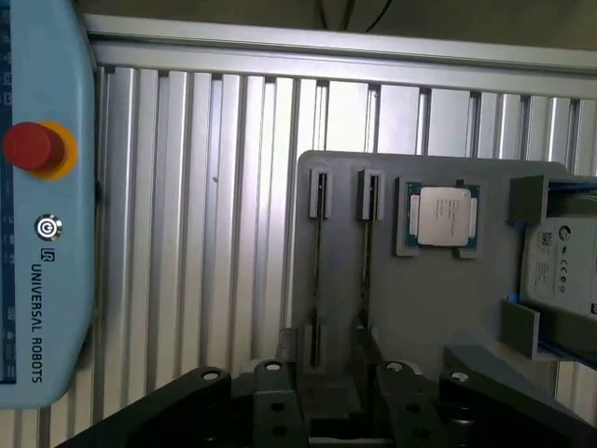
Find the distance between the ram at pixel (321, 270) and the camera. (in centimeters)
about 27.6 centimeters
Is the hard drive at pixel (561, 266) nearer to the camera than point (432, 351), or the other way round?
the hard drive at pixel (561, 266)
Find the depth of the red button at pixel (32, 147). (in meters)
about 0.214 meters
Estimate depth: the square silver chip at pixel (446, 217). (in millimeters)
about 264 millimeters
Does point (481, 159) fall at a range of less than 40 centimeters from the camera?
yes
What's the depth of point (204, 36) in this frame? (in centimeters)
about 27.1 centimeters
